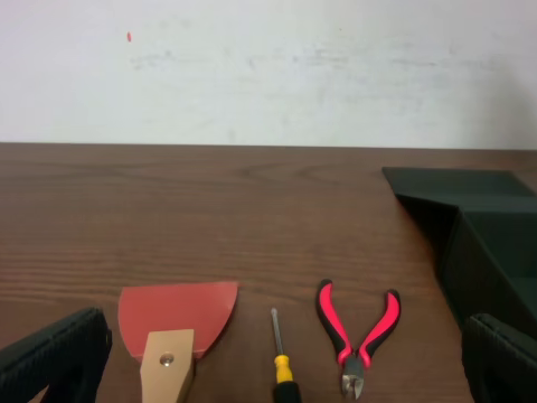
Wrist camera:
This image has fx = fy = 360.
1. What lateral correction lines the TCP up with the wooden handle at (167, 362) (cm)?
left by 8.6 cm
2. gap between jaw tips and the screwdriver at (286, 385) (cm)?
17.3 cm
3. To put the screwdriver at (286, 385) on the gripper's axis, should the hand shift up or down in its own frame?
down
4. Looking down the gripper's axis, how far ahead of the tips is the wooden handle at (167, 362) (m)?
0.110 m
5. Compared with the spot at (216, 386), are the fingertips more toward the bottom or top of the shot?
top
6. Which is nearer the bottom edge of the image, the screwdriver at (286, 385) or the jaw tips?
the screwdriver at (286, 385)
